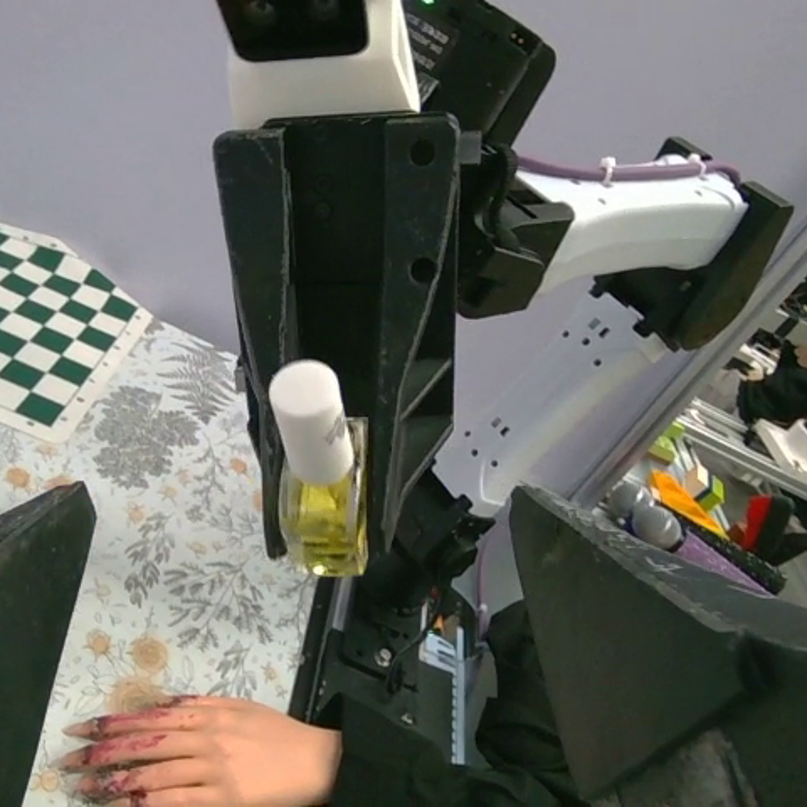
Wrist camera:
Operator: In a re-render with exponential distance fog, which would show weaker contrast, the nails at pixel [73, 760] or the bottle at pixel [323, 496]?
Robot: The nails
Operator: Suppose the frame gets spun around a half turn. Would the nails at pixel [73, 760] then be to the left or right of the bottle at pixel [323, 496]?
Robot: Right
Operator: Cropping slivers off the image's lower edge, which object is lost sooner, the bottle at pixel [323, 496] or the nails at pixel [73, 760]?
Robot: The nails
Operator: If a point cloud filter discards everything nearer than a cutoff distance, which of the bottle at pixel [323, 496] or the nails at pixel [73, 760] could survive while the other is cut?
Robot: The nails
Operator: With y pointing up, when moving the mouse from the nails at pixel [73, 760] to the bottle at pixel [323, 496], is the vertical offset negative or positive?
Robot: Positive
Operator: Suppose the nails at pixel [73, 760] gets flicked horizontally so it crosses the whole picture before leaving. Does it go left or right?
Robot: Right
